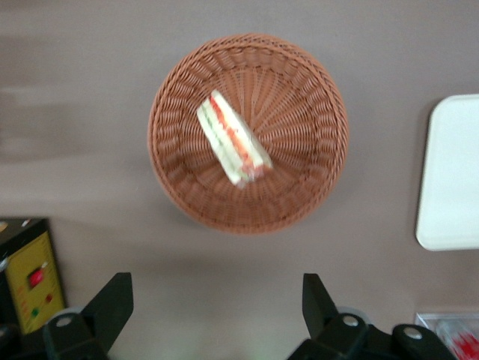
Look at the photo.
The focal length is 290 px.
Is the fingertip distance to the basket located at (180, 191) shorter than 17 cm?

No

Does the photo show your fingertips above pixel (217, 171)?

No

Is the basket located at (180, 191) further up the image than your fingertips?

Yes

